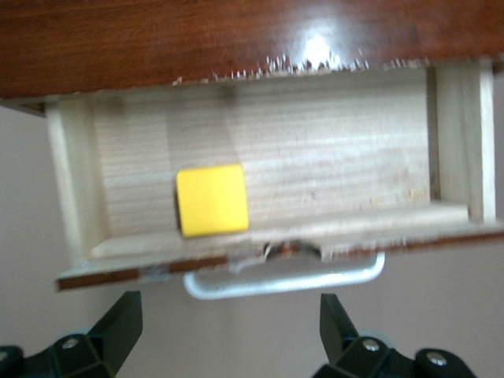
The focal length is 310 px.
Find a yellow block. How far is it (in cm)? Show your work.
Pixel: (210, 193)
Edge pixels: (178, 204), (246, 197)
Span in the image = √((246 - 178)² + (204 - 197)²) = 68 px
Real span ≈ 5.0 cm
Depth = focal length · real span / span in the image = 310 · 5.0 / 68 = 22.8 cm
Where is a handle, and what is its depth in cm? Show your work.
Pixel: (333, 276)
Edge pixels: (185, 287), (383, 266)
Span in the image = √((383 - 185)² + (287 - 266)²) = 199 px
Real span ≈ 16.6 cm
Depth = focal length · real span / span in the image = 310 · 16.6 / 199 = 25.9 cm
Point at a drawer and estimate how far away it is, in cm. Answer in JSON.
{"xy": [363, 161], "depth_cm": 27.1}
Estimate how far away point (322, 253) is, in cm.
21.1
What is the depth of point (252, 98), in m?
0.263
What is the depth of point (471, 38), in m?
0.184
